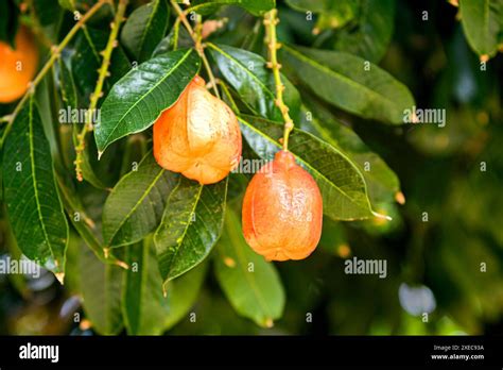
Q1. How long is the fruit stem at (276, 72) from one end to the other? A rough figure will do.
A1. 11 cm.

Q2. Looking at the picture, what's the actual width of the orange ackee fruit at (282, 211)? A rough figure will do.
A2. 6 cm.

Q3. Measured side to side, is the fruit stem at (276, 72) larger than 2 cm?
A3. No.

